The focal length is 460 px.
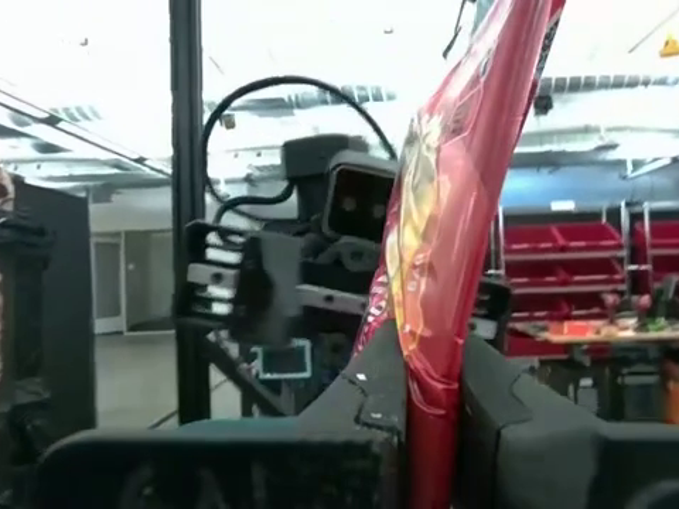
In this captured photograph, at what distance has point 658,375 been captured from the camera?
8.124 feet

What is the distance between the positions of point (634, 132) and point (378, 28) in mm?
2601

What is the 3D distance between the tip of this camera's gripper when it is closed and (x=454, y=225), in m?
0.035

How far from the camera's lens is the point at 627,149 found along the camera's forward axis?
3979 mm

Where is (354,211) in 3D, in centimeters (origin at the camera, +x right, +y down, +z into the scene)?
(0.9, -2.4, 25.9)

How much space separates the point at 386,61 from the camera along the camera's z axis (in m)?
3.392

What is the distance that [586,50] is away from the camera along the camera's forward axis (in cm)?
326.7

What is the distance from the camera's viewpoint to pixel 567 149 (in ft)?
13.046

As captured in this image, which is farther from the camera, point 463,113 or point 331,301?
point 331,301

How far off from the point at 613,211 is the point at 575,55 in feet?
4.419

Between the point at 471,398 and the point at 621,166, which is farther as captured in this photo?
the point at 621,166

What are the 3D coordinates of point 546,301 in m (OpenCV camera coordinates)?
(1.640, 0.375, 3.522)

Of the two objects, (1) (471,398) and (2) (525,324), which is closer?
(1) (471,398)

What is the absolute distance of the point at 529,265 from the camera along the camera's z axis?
364.8 cm

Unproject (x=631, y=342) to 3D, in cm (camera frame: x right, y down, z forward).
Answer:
(178.5, 54.1, 267.8)

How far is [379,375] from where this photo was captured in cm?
7.8

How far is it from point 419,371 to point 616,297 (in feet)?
11.152

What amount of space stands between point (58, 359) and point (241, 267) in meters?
3.034

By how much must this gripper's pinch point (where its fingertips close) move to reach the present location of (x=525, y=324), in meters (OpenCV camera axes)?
(1.347, 0.494, 3.163)

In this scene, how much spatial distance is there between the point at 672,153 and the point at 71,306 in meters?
4.918

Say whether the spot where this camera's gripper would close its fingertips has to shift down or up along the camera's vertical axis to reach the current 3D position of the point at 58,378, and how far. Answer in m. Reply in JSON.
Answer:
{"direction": "down", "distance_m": 0.701}

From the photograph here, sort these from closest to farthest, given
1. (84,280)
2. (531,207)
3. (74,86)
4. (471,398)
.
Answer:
(471,398) < (84,280) < (74,86) < (531,207)

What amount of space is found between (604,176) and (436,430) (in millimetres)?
4644

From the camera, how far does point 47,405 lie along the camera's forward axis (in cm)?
66.6

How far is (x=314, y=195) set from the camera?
1.010 feet

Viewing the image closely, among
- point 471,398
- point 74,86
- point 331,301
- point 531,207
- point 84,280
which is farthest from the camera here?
point 531,207

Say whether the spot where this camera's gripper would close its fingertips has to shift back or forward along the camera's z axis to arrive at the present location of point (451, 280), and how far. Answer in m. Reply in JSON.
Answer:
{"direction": "back", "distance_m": 0.025}
